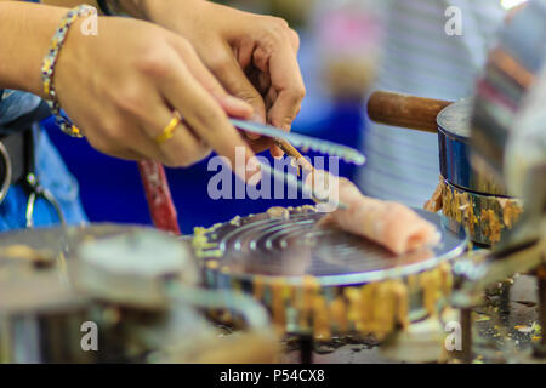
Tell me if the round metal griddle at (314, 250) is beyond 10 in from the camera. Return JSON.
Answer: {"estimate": true}
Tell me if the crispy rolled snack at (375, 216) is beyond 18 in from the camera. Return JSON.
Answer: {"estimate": true}
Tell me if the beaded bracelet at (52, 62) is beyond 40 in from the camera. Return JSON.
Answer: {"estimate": false}
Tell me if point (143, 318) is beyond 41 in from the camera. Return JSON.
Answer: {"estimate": false}
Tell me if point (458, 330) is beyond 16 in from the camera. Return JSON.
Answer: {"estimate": true}
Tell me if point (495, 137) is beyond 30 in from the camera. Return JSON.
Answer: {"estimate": false}
